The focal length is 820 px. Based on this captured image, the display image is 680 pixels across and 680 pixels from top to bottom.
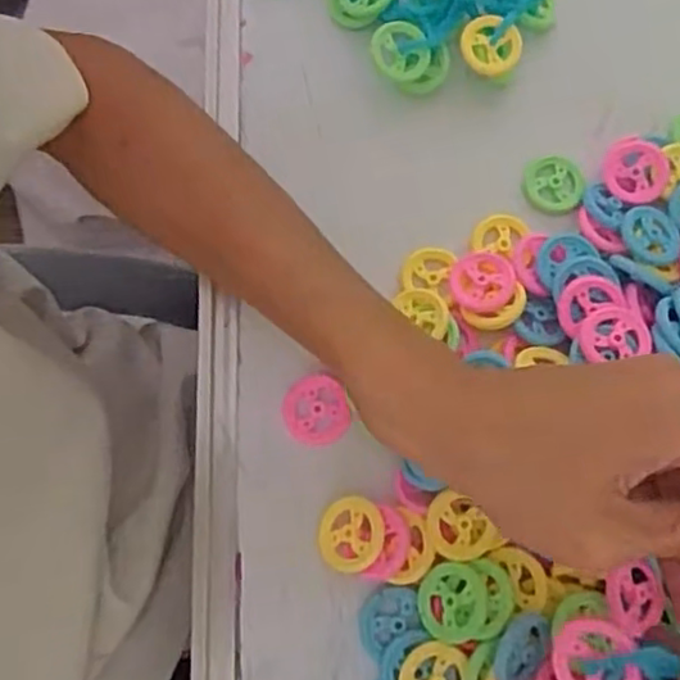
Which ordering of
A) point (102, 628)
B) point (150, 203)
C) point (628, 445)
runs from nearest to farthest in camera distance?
point (628, 445) → point (150, 203) → point (102, 628)

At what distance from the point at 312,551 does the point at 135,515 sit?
0.390ft

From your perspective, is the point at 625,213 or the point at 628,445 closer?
the point at 628,445

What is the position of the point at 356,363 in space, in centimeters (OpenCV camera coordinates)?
(0.6, 0.7, 29.0)

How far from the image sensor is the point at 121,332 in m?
0.512

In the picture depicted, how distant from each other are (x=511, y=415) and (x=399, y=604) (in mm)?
130

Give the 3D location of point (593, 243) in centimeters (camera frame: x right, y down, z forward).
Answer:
(11.7, -4.5, 36.7)

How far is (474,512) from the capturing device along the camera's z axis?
34.7 centimetres

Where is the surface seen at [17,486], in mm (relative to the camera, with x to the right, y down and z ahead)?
(-131, 57, 353)

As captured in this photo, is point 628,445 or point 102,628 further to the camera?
point 102,628

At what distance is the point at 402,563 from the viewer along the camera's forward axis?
0.352 m

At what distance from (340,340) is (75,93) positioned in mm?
154

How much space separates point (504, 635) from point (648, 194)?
0.203 m

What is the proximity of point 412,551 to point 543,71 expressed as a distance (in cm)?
31.7

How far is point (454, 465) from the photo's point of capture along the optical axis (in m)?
0.273

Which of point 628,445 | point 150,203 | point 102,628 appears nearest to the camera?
point 628,445

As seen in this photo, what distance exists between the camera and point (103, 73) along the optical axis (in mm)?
359

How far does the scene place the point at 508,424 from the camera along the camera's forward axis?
260 millimetres

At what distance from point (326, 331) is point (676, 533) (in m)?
0.132

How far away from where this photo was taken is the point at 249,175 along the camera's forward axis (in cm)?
33.9

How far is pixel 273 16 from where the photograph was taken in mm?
411

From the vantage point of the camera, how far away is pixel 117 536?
42.9cm

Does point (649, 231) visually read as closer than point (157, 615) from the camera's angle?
Yes
